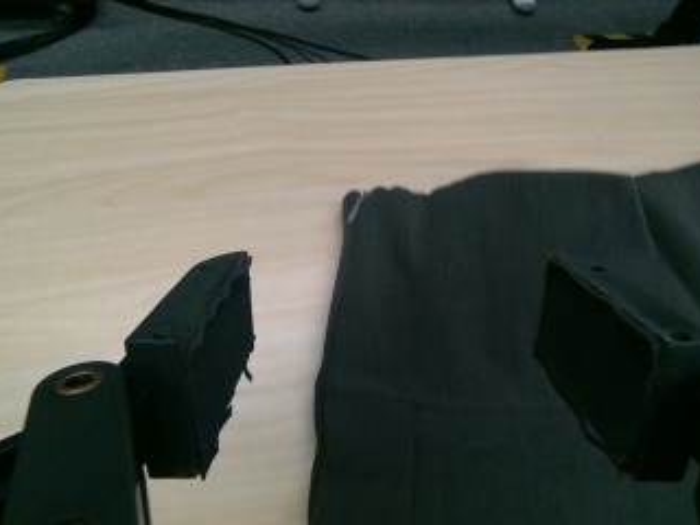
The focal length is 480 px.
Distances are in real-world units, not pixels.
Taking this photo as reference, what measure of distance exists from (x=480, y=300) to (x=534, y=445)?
0.243 ft

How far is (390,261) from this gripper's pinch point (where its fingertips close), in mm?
143

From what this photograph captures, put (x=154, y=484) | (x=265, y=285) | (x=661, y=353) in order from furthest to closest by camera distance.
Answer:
(x=265, y=285)
(x=154, y=484)
(x=661, y=353)

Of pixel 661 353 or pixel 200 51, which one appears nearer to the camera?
pixel 661 353

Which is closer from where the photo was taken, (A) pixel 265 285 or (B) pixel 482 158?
(A) pixel 265 285

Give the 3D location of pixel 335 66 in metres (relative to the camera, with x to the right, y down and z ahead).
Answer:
(-0.011, -0.146, 0.354)

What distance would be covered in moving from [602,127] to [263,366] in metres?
0.29

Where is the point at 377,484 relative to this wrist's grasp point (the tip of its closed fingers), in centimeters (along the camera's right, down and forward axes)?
(0.1, 8.6, 8.5)

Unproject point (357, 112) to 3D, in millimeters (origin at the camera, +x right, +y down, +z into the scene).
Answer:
(5, -103, 327)

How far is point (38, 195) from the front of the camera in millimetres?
266

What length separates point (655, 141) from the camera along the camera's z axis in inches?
13.34

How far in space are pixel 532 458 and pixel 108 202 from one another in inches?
10.04

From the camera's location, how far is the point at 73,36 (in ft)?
4.11

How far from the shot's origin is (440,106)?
0.34m

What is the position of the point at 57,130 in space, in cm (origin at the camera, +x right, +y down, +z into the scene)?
(-18.2, -8.2, 29.5)

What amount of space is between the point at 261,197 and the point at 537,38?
5.100 ft

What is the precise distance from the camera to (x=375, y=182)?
29.2 cm

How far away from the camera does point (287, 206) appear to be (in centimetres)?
27.6

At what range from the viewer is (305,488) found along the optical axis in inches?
7.68

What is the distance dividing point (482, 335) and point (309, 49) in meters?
1.29

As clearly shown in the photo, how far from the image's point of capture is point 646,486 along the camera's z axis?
20.7 cm

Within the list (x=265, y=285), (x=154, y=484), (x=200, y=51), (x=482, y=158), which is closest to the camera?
(x=154, y=484)

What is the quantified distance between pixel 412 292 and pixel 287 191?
0.10m

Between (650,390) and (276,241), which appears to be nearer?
(650,390)

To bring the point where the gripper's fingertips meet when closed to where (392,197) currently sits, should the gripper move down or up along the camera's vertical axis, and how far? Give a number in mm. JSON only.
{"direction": "up", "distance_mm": 46}

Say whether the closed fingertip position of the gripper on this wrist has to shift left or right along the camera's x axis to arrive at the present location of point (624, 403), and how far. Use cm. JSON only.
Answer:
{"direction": "right", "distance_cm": 3.2}

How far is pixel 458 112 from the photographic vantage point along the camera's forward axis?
13.24 inches
